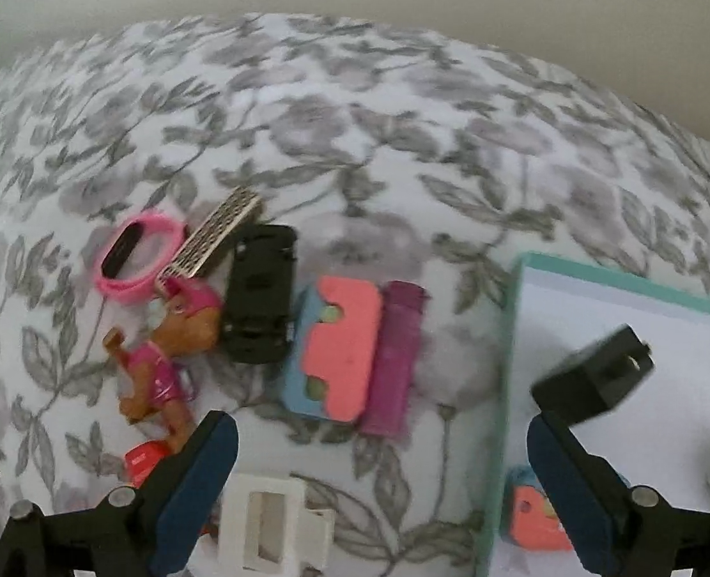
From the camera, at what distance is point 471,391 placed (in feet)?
0.625

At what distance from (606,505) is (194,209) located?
25.8cm

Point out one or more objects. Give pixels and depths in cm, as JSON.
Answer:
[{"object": "grey floral cloth", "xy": [318, 126], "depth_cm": 27.1}, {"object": "black toy car", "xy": [261, 292], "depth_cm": 19.0}, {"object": "pink wristband", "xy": [136, 260], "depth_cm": 22.4}, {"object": "perforated metal strip", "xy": [219, 241], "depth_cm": 21.3}]

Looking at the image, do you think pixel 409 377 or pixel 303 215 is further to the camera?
pixel 303 215

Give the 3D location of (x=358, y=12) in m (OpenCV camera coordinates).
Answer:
(-0.001, -0.323, 0.377)

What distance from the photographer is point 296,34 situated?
34.4 centimetres

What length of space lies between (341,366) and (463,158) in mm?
171

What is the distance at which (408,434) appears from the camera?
0.595 feet

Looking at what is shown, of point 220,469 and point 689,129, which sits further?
point 689,129

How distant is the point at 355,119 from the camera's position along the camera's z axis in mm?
271

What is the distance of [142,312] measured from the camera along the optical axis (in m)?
0.209

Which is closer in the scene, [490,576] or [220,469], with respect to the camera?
[220,469]

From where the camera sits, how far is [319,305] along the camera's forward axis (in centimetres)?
19.1

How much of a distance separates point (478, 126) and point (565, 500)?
27.3cm

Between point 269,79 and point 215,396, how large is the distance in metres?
0.266

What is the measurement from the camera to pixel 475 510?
16.3 centimetres

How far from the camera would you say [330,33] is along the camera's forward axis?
1.127ft

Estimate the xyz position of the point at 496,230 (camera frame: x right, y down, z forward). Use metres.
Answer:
(0.088, -0.037, 0.233)
